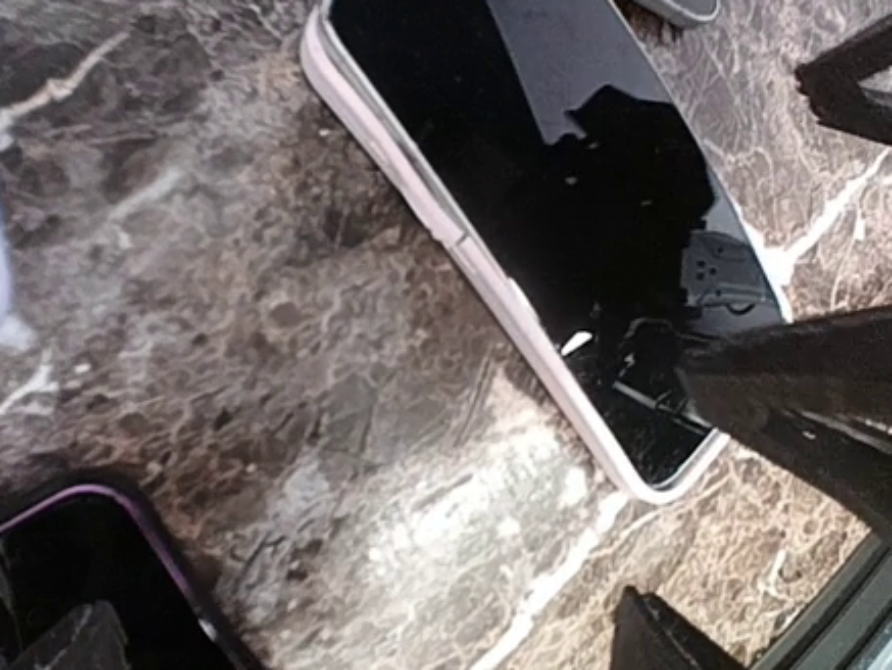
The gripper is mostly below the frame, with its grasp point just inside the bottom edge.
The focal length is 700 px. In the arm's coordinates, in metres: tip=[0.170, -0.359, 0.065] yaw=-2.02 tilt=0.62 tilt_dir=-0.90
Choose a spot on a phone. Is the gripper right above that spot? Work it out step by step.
Phone: at (480, 64)
Where the gripper would land: (293, 554)
Error right in the picture: about 0.040 m
Error up in the picture: about 0.108 m
Picture right, in the arm's axes = (cos(yaw), sin(yaw)) = (cos(-2.02), sin(-2.02)) = (-0.434, -0.901)
Picture up, in the arm's axes = (-sin(yaw), cos(yaw)) = (0.901, -0.434)
Move = error right * picture right + error up * picture up = 0.040 * (-0.434, -0.901) + 0.108 * (0.901, -0.434) = (0.080, -0.083) m
Goal = tip + move = (0.170, -0.359) + (0.080, -0.083) = (0.250, -0.442) m
Distance to move = sqrt(0.080^2 + (-0.083)^2) = 0.115 m
Lined up (within 0.02 m)? 0.115 >= 0.02, so no
